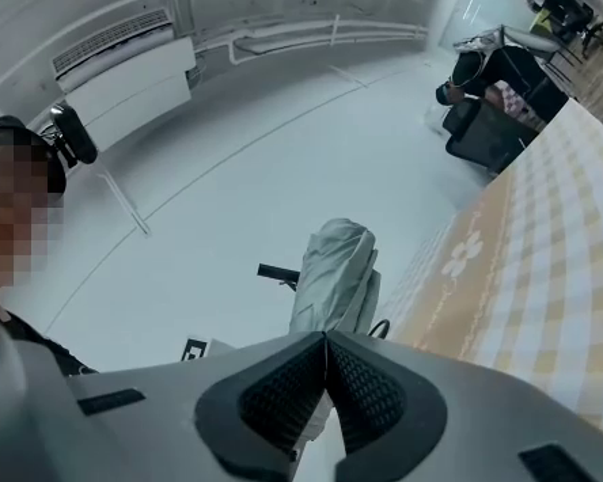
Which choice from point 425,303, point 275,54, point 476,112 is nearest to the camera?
point 425,303

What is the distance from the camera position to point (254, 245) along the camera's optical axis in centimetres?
116.1

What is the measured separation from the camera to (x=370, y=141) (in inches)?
61.38

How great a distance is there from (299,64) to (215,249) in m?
2.548

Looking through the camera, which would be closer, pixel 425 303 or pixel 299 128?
pixel 425 303

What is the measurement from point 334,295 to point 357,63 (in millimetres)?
3464

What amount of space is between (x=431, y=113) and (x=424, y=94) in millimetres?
940

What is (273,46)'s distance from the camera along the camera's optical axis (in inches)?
59.59

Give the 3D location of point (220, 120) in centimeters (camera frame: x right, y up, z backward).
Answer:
(-74.0, 105.7, -162.3)

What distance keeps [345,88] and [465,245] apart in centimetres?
222.1

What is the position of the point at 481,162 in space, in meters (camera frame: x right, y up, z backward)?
(1.143, 0.504, -0.970)

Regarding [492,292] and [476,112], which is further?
[476,112]

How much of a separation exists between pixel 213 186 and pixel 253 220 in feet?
1.302

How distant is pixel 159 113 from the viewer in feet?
4.504

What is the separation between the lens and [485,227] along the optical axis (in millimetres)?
470

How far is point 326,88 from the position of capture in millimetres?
1910

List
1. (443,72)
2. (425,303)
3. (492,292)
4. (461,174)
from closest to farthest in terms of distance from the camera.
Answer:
(492,292) → (425,303) → (461,174) → (443,72)

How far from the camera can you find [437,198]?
1.329m

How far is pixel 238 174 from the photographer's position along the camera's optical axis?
4.491 feet

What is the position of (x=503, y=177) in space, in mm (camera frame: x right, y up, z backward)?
(716, 226, -511)

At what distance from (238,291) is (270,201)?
574mm

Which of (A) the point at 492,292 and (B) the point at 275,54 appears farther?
(B) the point at 275,54

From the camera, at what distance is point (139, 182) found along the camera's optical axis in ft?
4.351
